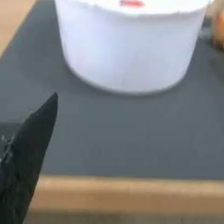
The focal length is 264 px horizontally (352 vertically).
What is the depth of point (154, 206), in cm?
26.3
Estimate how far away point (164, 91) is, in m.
0.370
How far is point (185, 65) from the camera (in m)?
0.375
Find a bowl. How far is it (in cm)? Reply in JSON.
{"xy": [130, 20], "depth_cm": 29.4}
